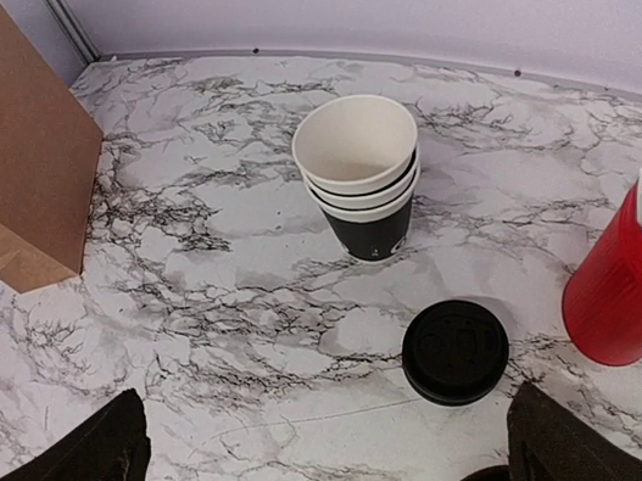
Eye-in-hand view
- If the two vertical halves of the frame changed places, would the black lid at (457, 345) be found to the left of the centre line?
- yes
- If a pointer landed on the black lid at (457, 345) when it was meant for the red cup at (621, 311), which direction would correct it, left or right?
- right
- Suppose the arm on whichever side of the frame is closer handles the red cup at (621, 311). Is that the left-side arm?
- no
